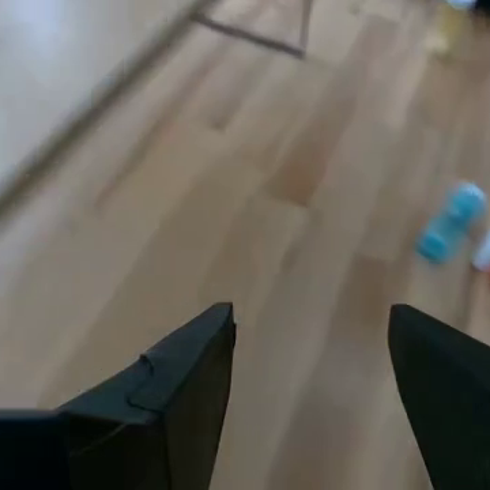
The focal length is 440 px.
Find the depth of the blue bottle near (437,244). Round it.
31 cm
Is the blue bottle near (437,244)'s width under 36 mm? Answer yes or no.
Yes
